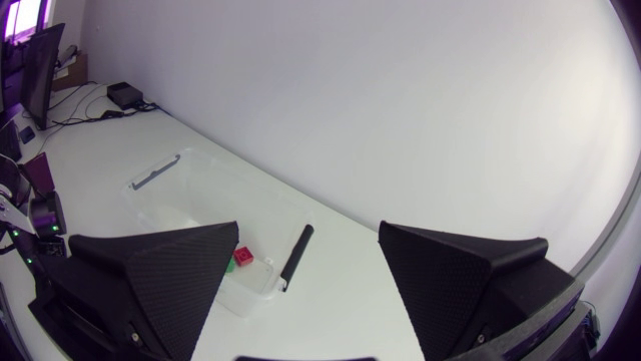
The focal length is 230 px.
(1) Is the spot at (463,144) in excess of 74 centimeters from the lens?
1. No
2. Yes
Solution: 1. No
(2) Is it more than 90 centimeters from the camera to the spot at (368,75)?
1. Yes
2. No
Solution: 2. No
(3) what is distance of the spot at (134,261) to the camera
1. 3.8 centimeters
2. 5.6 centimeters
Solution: 1. 3.8 centimeters
